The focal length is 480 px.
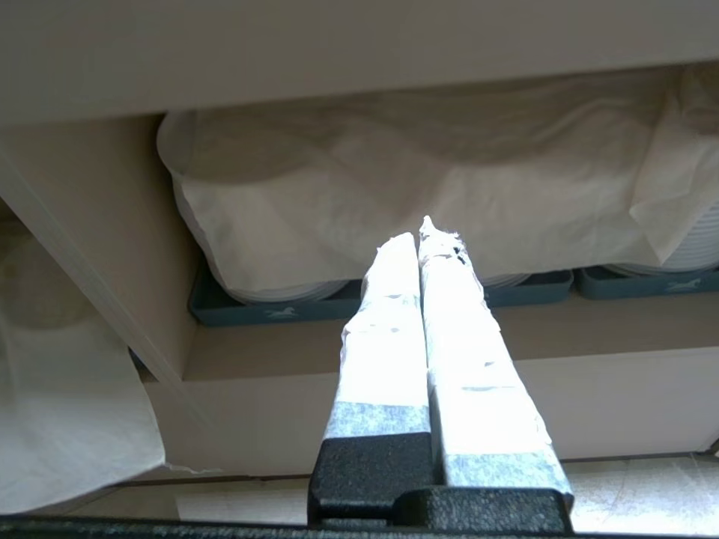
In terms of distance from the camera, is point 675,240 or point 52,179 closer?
point 52,179

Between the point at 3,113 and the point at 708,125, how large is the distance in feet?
2.020

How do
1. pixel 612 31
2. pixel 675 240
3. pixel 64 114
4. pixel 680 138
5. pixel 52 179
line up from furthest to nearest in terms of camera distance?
pixel 675 240
pixel 680 138
pixel 52 179
pixel 64 114
pixel 612 31

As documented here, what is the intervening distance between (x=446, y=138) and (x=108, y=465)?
0.609m

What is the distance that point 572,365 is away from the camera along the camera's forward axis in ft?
1.989

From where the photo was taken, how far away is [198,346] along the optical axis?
2.192 feet

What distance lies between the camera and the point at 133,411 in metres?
0.644

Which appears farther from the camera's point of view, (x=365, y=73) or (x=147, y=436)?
(x=147, y=436)

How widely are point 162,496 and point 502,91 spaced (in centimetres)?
92.3

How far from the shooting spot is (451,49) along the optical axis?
0.996 ft

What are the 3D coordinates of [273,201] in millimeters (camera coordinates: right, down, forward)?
(-94, -75, 529)

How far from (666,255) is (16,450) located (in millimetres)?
864

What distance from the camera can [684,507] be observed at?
799 millimetres

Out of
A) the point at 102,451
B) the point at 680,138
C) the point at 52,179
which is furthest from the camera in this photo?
the point at 102,451

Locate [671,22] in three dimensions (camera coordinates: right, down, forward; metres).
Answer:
(0.195, -0.154, 0.289)

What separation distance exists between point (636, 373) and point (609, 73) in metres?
0.384

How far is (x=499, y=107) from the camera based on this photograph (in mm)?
540

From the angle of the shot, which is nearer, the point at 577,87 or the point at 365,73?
the point at 365,73

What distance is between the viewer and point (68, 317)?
63.8 centimetres

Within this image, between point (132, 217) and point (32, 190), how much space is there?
15.4cm

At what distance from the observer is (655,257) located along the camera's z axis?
1.799 feet

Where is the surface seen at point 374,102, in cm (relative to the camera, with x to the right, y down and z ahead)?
(1.8, -20.0, 57.2)

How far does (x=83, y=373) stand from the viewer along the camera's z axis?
2.055 ft
